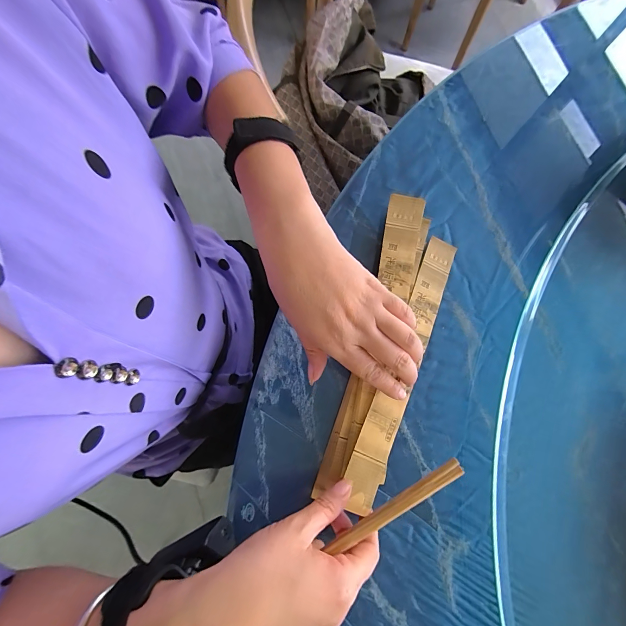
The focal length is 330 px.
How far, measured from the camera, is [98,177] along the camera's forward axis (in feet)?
0.636

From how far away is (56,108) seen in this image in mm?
184

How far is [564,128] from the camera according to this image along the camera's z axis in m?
0.365

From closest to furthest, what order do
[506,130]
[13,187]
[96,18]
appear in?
[13,187] → [96,18] → [506,130]

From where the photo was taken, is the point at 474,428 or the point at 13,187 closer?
the point at 13,187

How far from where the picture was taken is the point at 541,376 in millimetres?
323

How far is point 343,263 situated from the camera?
0.240 metres

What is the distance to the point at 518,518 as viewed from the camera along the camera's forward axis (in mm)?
295

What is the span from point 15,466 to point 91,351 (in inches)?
2.63

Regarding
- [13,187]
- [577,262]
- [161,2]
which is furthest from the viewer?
[577,262]

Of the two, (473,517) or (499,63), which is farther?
(499,63)

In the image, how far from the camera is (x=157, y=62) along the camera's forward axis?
25.0 centimetres

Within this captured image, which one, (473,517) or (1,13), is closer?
(1,13)

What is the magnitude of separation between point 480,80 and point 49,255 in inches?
17.81

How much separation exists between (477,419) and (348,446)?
0.129 metres

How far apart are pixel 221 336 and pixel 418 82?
67.6cm

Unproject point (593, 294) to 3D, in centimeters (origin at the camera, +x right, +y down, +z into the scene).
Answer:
(27.0, -1.8, 31.7)

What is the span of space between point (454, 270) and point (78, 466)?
13.78 inches

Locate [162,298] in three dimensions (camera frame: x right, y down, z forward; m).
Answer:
(-0.109, -0.011, 0.239)

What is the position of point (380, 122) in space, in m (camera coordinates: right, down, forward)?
(0.117, -0.330, 0.568)

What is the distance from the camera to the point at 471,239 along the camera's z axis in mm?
342

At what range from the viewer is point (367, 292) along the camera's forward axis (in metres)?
0.248

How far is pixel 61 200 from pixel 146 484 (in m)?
0.553
